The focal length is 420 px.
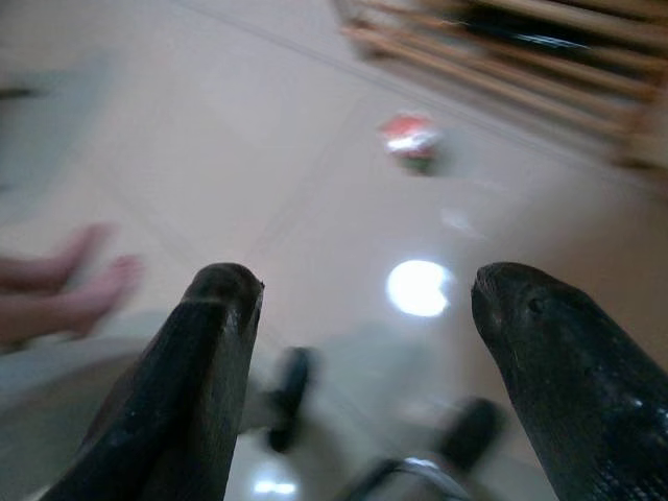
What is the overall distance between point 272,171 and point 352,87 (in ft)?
0.827

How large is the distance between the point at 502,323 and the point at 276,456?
2.463 ft

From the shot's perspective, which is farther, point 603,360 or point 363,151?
point 363,151

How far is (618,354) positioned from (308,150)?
875 millimetres

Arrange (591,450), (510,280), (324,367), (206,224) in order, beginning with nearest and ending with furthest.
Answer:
(591,450) → (510,280) → (324,367) → (206,224)

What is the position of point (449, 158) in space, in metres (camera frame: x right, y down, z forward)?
(0.216, -0.163, 0.792)

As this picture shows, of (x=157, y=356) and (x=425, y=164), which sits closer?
(x=157, y=356)

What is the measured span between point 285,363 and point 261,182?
39.4 cm

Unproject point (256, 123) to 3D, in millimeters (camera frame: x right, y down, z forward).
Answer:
(-183, -287, 996)

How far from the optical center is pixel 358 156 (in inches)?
33.53

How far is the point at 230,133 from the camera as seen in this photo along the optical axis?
102.2cm

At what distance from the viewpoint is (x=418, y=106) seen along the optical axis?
839 millimetres

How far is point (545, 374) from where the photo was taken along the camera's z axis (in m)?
0.072

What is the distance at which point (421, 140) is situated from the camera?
0.771m

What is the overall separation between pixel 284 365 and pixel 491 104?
2.049ft

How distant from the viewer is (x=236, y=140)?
100.4cm

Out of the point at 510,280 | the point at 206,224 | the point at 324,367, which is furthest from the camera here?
the point at 206,224

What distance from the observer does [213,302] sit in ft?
0.251

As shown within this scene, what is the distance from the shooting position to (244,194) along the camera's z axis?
93.3 cm

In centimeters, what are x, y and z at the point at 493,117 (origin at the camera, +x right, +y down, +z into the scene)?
(30.1, -24.2, 79.7)

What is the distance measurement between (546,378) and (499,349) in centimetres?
1.7

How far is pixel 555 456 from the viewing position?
0.232ft

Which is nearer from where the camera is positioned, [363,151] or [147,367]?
[147,367]
